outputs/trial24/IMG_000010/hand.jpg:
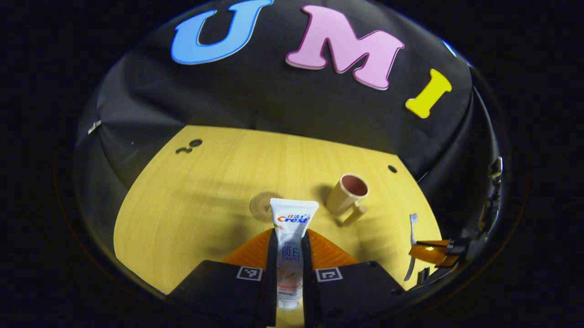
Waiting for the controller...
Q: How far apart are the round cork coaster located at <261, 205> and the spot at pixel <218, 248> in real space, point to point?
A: I'd say 158mm.
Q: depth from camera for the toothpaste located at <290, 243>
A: The camera is 116mm from the toothpaste located at <290, 243>.
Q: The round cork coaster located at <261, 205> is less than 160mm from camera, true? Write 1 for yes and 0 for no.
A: 0
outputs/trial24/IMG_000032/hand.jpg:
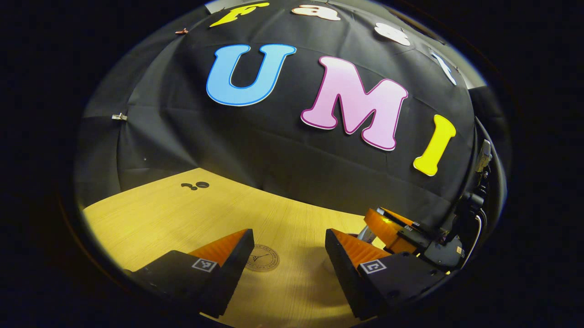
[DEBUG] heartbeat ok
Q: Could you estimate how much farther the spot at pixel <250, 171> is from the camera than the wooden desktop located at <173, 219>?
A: by 318mm
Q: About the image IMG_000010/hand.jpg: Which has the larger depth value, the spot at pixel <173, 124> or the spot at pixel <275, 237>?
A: It's the spot at pixel <173, 124>.
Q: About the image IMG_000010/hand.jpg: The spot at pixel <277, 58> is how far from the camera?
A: Roughly 301mm.
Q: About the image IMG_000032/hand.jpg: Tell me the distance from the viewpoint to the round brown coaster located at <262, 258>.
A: 253mm.
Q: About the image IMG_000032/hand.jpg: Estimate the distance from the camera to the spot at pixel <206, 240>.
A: Estimated at 244mm.
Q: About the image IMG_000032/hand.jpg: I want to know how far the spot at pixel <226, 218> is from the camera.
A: Depth: 350mm.
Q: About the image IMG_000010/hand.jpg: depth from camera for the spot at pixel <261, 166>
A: The camera is 447mm from the spot at pixel <261, 166>.
